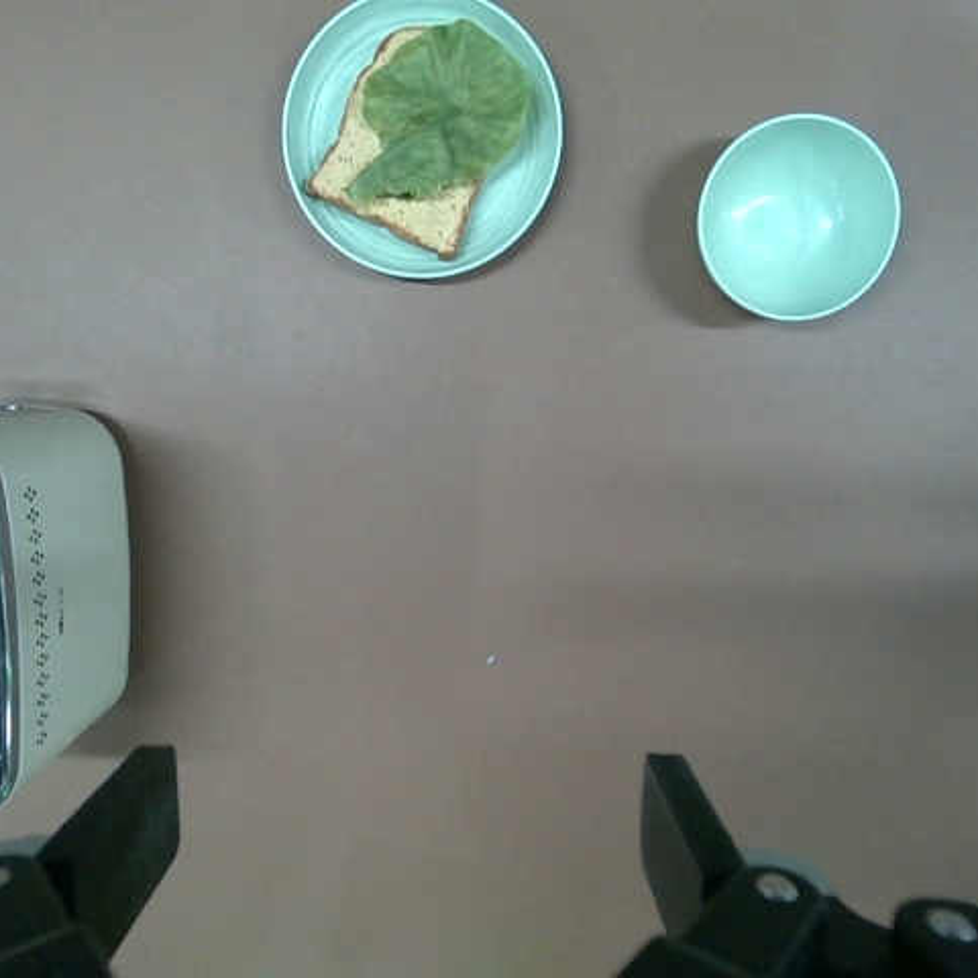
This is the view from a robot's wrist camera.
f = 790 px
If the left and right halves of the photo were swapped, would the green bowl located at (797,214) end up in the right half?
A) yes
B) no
B)
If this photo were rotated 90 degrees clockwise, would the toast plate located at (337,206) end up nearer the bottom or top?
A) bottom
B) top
B)
